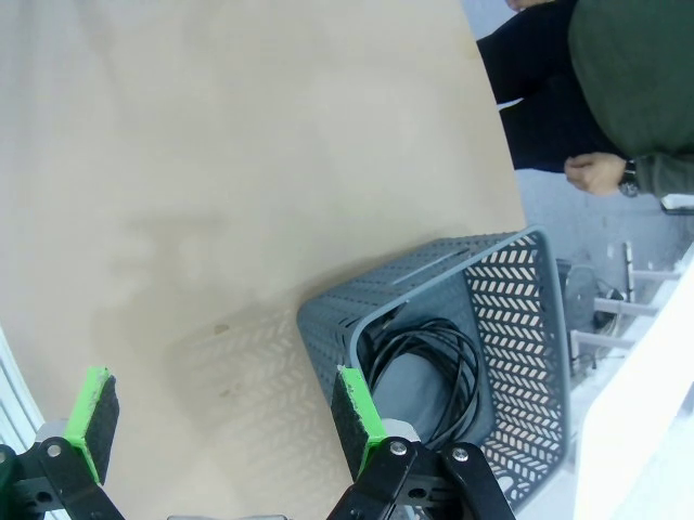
<question>Need depth of the spot at pixel 210,105 from the camera. Answer in a sentence.</question>
<answer>The depth is 13.2 inches.</answer>
<question>Distance from camera to the spot at pixel 176,267: does it exceed 6 inches?</question>
<answer>Yes.</answer>
<question>distance camera the spot at pixel 185,338
Answer in a sentence.</question>
<answer>It's about 13.3 inches away.</answer>
<question>What is the distance between the camera and the spot at pixel 241,287? Tell me briefly.</question>
<answer>Maybe 13.4 inches.</answer>
<question>So how far away from us is the spot at pixel 355,169 in this picture? Tell me briefly.</question>
<answer>13.4 inches or so.</answer>
<question>what depth is the spot at pixel 405,388 at
Answer in a sentence.</question>
<answer>The camera is 14.5 inches from the spot at pixel 405,388.</answer>
<question>Say how far the spot at pixel 210,105 is from the spot at pixel 405,388. Answer in a sentence.</question>
<answer>That's roughly 12.9 inches.</answer>
